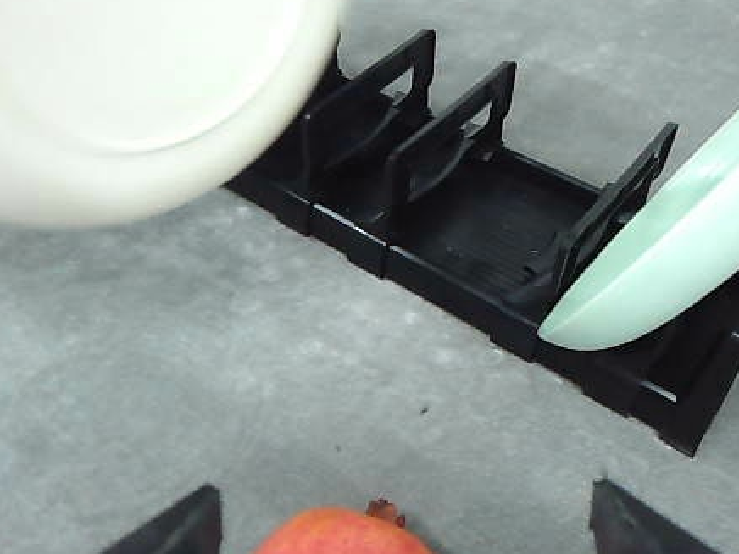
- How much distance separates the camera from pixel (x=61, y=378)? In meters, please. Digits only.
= 0.373
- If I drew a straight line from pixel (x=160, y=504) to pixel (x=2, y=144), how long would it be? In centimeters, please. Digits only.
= 16.2
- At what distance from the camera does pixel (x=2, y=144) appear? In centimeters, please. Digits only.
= 24.0
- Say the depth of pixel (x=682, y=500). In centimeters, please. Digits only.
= 31.4
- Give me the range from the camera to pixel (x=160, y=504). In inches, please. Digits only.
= 12.8
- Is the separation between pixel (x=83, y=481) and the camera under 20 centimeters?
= Nope
